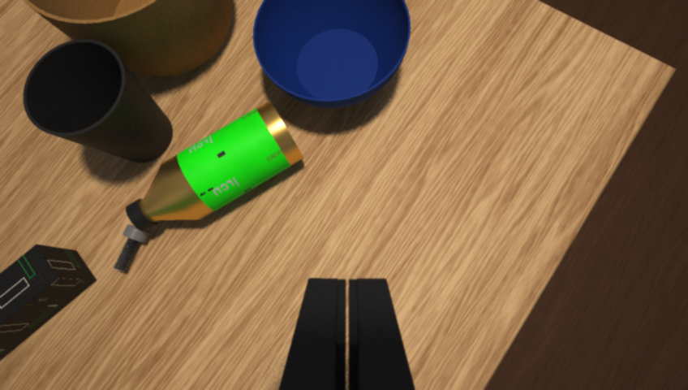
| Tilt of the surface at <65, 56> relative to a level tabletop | 83 deg |
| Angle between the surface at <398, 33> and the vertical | 22 deg |
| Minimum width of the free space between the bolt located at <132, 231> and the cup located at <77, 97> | 6.9 cm |
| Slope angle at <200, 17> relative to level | 84 deg |
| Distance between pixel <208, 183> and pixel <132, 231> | 10.4 cm |
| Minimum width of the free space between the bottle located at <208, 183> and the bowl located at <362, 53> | 1.5 cm |
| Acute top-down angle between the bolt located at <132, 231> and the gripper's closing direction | 69 deg |
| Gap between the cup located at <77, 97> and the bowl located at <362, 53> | 11.1 cm |
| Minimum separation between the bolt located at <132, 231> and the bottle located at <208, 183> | 0.6 cm |
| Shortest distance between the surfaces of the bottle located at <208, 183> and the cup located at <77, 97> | 3.0 cm |
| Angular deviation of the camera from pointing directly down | 14 deg |
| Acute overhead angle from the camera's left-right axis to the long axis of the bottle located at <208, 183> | 31 deg |
